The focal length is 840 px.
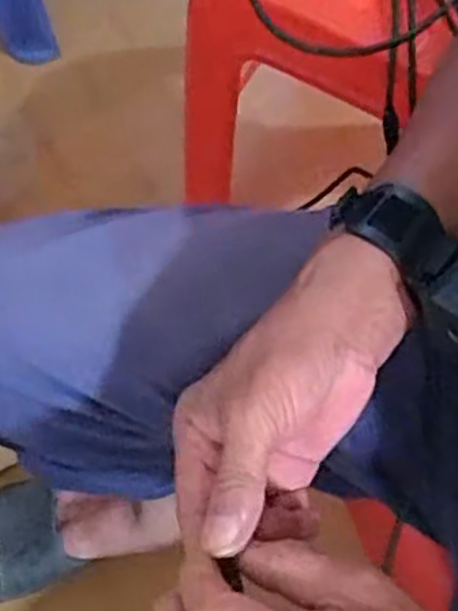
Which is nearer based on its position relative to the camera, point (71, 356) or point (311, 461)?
point (311, 461)

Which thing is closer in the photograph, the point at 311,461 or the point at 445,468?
the point at 311,461

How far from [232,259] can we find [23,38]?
2.215ft

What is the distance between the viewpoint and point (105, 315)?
47.3cm

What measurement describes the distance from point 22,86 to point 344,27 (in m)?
0.62

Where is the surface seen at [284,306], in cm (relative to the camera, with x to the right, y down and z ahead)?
(2.6, 0.0, 39.0)

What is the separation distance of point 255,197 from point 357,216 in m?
0.58

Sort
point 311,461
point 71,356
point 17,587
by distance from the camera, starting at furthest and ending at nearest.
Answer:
point 17,587 > point 71,356 > point 311,461

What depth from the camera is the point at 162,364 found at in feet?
1.55

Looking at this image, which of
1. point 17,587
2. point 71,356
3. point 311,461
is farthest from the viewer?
point 17,587

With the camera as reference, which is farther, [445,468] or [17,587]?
[17,587]

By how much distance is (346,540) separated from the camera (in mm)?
570

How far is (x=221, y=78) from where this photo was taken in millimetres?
651

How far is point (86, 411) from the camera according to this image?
0.48 meters

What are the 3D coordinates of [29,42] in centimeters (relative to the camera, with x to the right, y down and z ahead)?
(-24.7, -32.6, 104.1)

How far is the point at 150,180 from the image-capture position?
1.03 meters

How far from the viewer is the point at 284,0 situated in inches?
22.40

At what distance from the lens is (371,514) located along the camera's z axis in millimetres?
555

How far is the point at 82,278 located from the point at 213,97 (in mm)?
251

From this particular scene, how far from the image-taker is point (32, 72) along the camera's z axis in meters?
1.07

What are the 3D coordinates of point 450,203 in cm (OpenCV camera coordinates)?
(11.5, -5.3, 43.2)

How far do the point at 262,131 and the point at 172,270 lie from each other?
0.55 metres

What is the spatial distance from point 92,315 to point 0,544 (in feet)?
1.58
